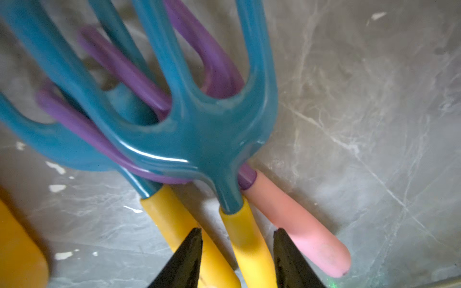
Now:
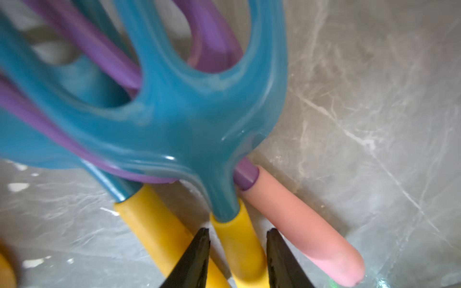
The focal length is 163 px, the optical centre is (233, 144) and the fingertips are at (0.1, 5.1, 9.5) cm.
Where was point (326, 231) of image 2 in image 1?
[316, 228]
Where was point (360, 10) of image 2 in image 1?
[339, 40]
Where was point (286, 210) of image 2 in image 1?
[280, 207]
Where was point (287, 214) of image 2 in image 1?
[280, 211]
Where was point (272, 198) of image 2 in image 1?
[267, 197]
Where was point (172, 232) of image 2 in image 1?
[186, 225]
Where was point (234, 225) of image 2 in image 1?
[238, 216]
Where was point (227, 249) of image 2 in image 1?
[232, 236]
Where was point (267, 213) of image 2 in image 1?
[263, 209]
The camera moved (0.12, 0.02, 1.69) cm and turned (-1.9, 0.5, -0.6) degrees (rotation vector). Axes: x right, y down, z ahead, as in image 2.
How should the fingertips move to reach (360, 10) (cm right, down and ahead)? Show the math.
Same point in image 1: (339, 40)
Lens distortion: small
Without the rotation = (339, 40) rotated by (1.9, -0.5, 0.6) degrees = (340, 34)
Disparity in y = 34 − 10 = 24 px
Pixels from centre = 34 − 144 = -110 px
Depth = (focal length × move down − pixels from centre × move ahead) / disparity = (163 × 0.02 − (-110) × 1.69) / 24 = (3.26 − (-185.9)) / 24 = 189.16 / 24 = 7.9 cm
Right of the camera ≈ 6.2 cm
Down from the camera ≈ -6.1 cm
From the fingertips = (right, down, depth) − fingertips = (6.2, -6.1, 7.9) − (0.1, 5.1, 9.5) = (6.1, -11.2, -1.6) cm
If I closed now, would that point be between the fingertips? no
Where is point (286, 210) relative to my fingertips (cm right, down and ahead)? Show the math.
Same point in image 1: (280, 207)
Lens distortion: small
Without the rotation = (280, 207) rotated by (1.9, -0.5, 0.6) degrees = (277, 201)
Disparity in x = 277 − 286 = -9 px, too small to triangulate
Depth by eye ≈ 8.6 cm
Right of the camera ≈ 2.8 cm
Down from the camera ≈ 3.2 cm
From the fingertips = (right, down, depth) − fingertips = (2.8, 3.2, 8.6) − (0.1, 5.1, 9.5) = (2.7, -1.9, -0.9) cm
If I closed now, would that point be between the fingertips? no
